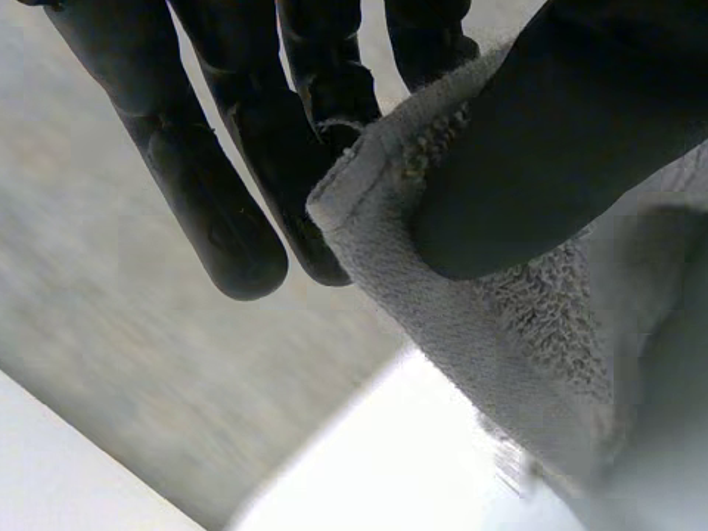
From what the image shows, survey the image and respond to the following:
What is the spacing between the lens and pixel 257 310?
24.59 inches

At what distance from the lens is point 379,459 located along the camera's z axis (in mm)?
532

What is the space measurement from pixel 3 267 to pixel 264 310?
9.90 inches

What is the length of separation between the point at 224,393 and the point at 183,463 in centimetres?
9.1

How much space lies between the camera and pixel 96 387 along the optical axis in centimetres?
61.4

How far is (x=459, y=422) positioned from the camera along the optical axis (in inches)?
19.45

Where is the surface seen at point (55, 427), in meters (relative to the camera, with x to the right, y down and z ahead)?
(-0.292, 0.159, 0.584)

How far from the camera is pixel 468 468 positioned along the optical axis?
446 millimetres

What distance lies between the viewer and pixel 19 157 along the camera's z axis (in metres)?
0.58

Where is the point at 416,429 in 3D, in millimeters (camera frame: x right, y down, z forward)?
(58, 153, 527)

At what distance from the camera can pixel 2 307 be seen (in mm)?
592

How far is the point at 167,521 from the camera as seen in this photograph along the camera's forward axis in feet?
1.96

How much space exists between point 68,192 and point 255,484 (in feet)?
1.19

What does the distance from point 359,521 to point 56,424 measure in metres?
0.32

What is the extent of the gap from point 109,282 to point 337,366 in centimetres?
24.9

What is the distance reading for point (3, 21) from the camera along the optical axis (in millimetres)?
561

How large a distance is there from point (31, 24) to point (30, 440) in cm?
38.1

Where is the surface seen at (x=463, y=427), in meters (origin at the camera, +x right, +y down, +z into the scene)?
(0.095, 0.140, 0.488)
